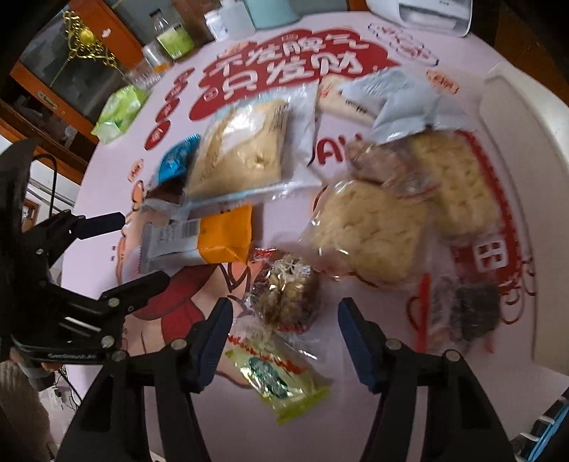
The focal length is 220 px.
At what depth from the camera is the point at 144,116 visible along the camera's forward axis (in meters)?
0.321

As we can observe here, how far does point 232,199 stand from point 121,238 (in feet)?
0.606

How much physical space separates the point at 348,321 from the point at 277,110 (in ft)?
0.606

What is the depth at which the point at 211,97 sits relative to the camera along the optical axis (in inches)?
10.37

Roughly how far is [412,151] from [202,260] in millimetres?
195

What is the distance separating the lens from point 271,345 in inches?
5.32

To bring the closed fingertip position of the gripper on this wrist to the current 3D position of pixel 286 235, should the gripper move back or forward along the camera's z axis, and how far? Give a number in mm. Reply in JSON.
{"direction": "forward", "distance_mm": 44}

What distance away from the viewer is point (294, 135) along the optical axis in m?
0.187

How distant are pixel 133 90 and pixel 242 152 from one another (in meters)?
0.446

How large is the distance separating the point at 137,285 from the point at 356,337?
0.422ft

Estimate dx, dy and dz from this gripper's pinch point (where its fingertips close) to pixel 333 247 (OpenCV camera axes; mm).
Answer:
(29, -35, 6)

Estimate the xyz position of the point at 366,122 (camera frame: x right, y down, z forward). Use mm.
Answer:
(80, -120, 179)

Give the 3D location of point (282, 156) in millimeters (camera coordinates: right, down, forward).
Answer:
(-2, -72, 167)

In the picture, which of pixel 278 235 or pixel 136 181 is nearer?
pixel 278 235

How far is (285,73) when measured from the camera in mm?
239

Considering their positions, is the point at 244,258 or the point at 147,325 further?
the point at 147,325

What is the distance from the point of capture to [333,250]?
135 millimetres

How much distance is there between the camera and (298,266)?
133 mm

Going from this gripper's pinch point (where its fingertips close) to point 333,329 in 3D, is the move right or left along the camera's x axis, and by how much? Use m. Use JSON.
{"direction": "right", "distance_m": 0.033}

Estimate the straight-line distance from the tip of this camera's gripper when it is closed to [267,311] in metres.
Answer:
0.013

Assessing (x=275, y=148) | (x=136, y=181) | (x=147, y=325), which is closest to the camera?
(x=275, y=148)

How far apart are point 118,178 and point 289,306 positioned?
357mm

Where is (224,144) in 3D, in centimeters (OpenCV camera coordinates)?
(-5.5, -9.2, 17.8)

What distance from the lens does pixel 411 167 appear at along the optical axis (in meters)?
0.132

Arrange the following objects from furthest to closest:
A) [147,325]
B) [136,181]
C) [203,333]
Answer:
[136,181], [147,325], [203,333]

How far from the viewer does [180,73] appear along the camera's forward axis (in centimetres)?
34.9

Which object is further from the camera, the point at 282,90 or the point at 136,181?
the point at 136,181
